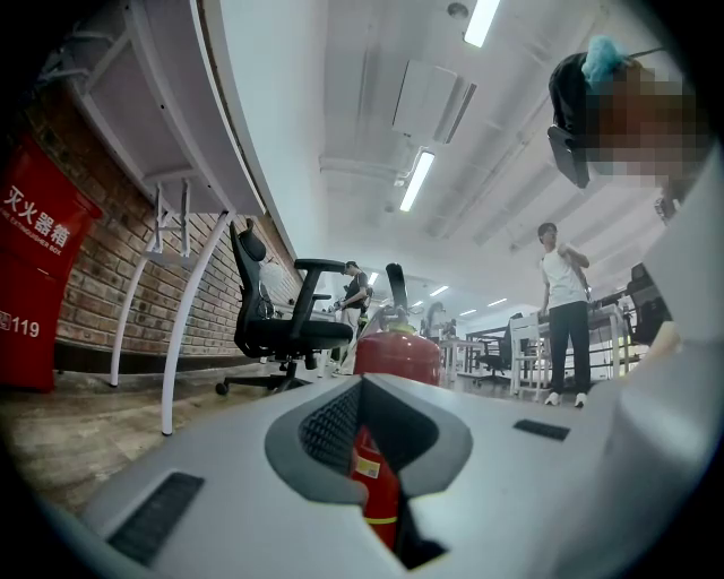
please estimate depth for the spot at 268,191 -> Around 120.9 centimeters
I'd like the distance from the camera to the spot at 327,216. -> Around 351.8 centimeters
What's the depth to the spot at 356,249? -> Around 446.0 centimeters
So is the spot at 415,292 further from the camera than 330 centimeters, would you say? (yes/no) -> Yes
